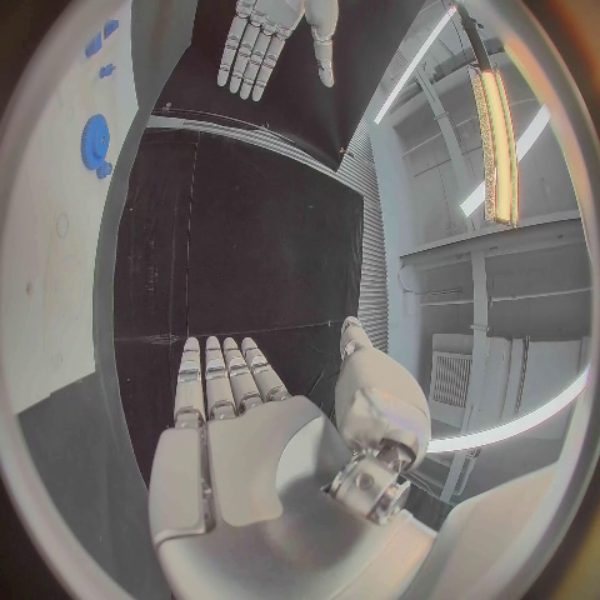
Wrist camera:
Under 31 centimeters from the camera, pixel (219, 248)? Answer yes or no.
No
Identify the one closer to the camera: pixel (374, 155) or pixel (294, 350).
Pixel (294, 350) is nearer the lens.
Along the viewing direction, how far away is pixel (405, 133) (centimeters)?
Approximately 180.2 centimeters.
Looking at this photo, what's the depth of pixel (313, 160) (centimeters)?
Approximately 97.2 centimeters.
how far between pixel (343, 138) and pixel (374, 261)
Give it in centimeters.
Roughly 81.9 centimeters.
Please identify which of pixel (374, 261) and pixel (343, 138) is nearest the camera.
Pixel (343, 138) is the nearer one.
